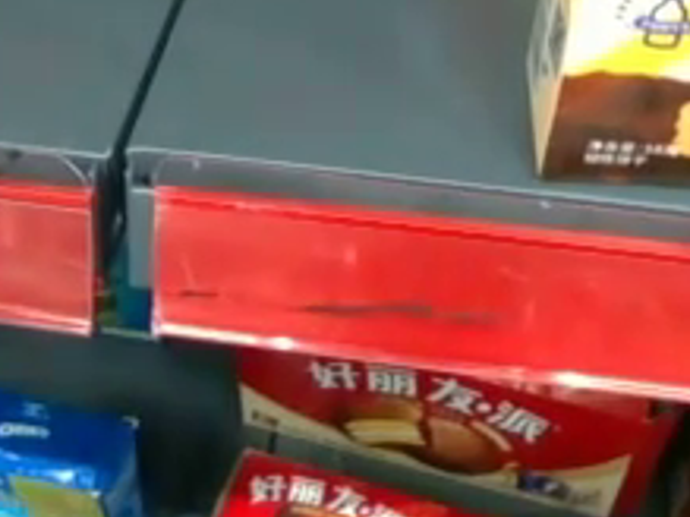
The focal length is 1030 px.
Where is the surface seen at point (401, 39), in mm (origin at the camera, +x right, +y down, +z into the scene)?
(16, -64, 297)

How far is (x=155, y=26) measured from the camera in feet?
0.98

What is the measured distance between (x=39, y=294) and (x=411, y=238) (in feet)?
0.34

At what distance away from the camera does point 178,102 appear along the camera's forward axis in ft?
0.91

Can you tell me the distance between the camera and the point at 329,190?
26.6 centimetres

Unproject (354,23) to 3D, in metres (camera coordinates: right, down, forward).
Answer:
(0.002, -0.069, 0.301)

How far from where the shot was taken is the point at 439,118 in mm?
277

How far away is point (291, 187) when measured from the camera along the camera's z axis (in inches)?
10.51

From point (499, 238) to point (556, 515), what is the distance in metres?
0.45

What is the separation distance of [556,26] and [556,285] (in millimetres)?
64

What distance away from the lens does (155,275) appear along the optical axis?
0.27 metres

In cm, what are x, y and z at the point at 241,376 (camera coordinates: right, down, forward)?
(-6.6, 7.3, 64.5)

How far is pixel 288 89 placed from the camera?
28.2cm

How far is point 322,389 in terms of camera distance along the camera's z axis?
0.63m

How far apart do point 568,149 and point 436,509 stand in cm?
32.4

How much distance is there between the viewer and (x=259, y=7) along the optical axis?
304mm
